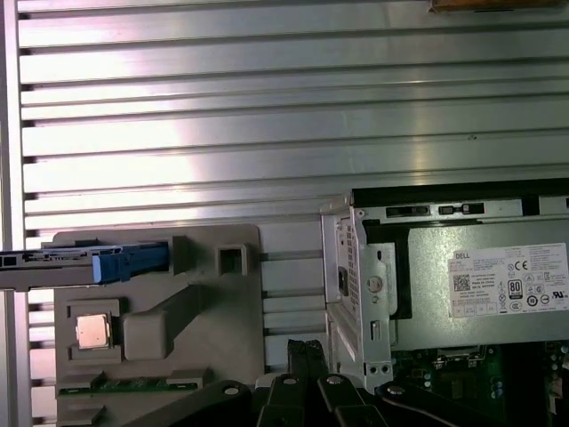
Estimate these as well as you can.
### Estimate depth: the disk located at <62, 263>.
22 cm

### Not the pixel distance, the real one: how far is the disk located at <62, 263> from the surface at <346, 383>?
20 cm

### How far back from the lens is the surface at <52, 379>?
37 cm

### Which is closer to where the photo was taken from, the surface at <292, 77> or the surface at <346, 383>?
the surface at <346, 383>

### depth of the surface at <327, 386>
11 cm

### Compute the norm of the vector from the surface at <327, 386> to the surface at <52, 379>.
39 cm

